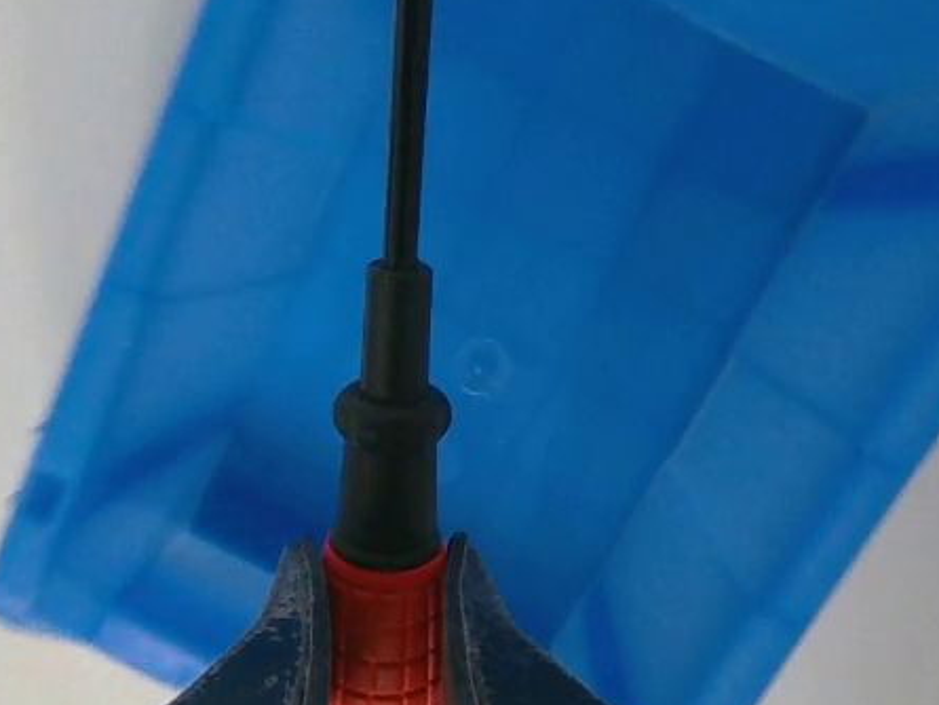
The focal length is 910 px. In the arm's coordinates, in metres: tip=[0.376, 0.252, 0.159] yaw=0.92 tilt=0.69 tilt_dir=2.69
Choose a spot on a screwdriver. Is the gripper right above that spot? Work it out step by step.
Screwdriver: pixel (393, 412)
Spot straight below the gripper: (394, 563)
Offset right in the image ≈ 0.003 m
Offset up in the image ≈ 0.029 m
Image right, in the arm's axes = (cos(yaw), sin(yaw)) = (cos(0.92), sin(0.92)) = (0.606, 0.796)
Image up, in the arm's axes = (-sin(yaw), cos(yaw)) = (-0.796, 0.606)
Move = offset right · image right + offset up · image up = 0.003 · (0.606, 0.796) + 0.029 · (-0.796, 0.606) = (-0.021, 0.020) m
Target = tip + move = (0.376, 0.252) + (-0.021, 0.020) = (0.355, 0.272) m
Distance to move = √((-0.021)² + 0.020²) = 0.029 m
Lined up (within 0.02 m)? 0.029 ≥ 0.02, so no
